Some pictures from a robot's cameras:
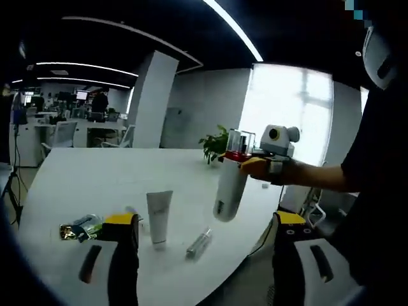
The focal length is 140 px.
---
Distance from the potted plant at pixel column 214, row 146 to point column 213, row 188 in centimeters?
43.7 cm
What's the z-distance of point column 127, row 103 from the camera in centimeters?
507.9 cm
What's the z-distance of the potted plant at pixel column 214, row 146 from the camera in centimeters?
110.7 cm
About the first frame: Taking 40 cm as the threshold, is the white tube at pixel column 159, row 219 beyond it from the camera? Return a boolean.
false
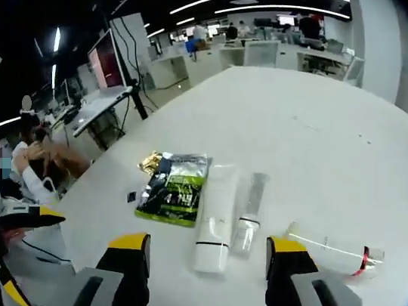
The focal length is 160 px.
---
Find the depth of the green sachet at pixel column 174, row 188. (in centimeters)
28.4 cm
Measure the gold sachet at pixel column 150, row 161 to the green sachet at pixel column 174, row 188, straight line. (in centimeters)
11.8 cm
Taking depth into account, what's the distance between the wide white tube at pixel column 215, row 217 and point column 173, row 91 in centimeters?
320.3 cm
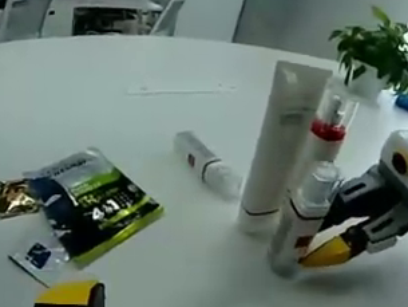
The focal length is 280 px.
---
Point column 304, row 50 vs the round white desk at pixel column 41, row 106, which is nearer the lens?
the round white desk at pixel column 41, row 106
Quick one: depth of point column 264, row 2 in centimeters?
342.5 cm
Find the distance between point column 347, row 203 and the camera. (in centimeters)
26.7 cm
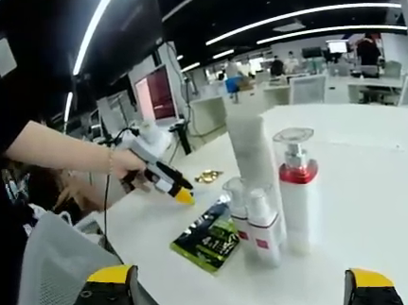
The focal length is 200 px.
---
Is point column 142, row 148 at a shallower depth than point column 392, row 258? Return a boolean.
false
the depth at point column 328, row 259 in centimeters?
19.4 cm
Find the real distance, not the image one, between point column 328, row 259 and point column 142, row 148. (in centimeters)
37.9 cm
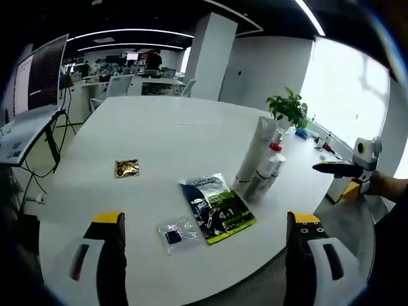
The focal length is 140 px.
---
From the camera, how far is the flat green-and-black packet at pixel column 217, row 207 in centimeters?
26.3 cm
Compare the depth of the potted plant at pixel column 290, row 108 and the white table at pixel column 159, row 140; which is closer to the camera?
the white table
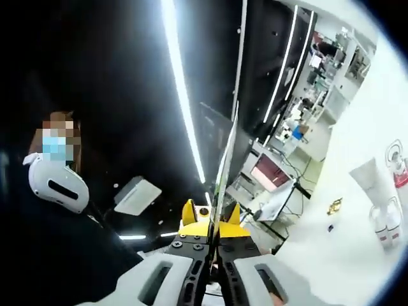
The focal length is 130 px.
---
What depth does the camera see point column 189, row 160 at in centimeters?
341.9 cm
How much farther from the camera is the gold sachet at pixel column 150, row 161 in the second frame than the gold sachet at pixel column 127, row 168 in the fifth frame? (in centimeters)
6.7 cm
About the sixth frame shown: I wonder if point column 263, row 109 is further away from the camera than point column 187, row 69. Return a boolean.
true
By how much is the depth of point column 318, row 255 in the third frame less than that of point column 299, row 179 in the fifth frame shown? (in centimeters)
17.8 cm
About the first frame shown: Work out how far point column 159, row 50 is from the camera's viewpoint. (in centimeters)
236.1 cm
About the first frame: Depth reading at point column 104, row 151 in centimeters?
82.4 cm
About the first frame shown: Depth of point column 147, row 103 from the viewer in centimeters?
269.5 cm
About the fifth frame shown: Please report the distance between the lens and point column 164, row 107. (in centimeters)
74.7 cm
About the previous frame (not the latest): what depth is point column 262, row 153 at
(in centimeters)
26.7 cm
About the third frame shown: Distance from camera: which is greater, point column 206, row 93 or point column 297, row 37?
point column 297, row 37
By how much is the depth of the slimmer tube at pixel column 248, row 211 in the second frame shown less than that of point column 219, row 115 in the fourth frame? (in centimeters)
361.3 cm
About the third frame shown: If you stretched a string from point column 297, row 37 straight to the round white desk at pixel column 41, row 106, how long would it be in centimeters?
319.2 cm
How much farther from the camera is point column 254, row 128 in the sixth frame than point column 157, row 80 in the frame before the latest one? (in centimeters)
297.0 cm
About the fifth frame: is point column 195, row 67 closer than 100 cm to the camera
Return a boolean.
false
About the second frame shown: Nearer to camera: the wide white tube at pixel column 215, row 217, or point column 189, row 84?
the wide white tube at pixel column 215, row 217
